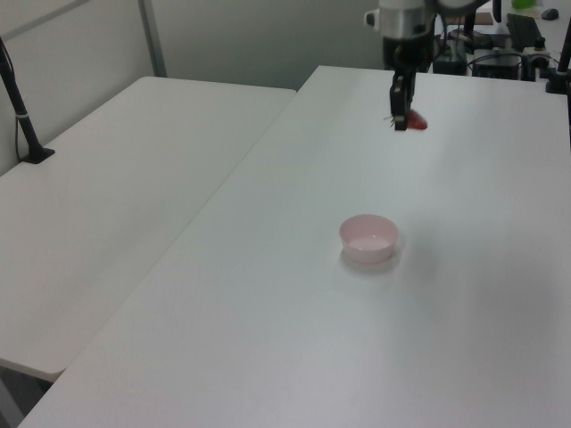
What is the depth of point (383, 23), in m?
0.93
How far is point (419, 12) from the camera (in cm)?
89.7
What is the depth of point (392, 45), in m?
0.94
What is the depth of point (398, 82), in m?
0.96
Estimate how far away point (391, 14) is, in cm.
90.6
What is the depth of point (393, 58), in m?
0.95
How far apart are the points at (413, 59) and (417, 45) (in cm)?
2.4
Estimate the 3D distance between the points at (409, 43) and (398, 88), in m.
0.08
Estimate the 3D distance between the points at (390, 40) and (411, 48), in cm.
4.3
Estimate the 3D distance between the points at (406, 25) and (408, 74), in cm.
9.6
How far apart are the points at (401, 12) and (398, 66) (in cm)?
9.3
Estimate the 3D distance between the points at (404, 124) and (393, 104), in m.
0.06
